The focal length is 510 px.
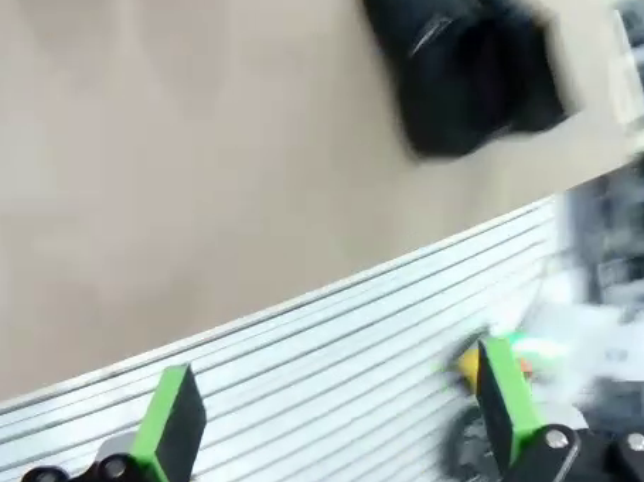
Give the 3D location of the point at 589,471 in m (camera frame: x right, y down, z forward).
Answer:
(0.054, 0.047, 0.088)

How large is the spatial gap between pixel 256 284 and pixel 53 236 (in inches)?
6.97

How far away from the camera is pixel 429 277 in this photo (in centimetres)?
73.1

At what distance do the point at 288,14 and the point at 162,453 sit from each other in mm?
422

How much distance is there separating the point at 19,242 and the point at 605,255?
8.967ft

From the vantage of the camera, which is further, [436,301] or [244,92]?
[436,301]

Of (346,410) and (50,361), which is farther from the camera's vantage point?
(346,410)

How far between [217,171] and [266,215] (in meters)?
0.059

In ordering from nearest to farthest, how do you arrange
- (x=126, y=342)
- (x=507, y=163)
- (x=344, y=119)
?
1. (x=126, y=342)
2. (x=344, y=119)
3. (x=507, y=163)

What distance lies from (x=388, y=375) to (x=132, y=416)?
13.80 inches

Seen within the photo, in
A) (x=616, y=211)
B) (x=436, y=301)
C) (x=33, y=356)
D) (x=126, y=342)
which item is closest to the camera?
(x=33, y=356)

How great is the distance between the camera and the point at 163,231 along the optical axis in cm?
39.9

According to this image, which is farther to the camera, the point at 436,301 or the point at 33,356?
the point at 436,301

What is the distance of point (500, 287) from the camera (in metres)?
0.815

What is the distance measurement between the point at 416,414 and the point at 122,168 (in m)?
0.561

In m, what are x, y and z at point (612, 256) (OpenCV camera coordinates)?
(1.567, 0.096, 2.484)

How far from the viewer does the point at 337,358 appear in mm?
655

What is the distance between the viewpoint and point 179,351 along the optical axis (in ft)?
1.797

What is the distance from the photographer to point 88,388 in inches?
19.50

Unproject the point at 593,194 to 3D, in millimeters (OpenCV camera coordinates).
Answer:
(1391, -230, 2380)

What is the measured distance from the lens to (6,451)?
0.443m

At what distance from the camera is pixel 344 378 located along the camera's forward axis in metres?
0.661

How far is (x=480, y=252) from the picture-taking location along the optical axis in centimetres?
78.4
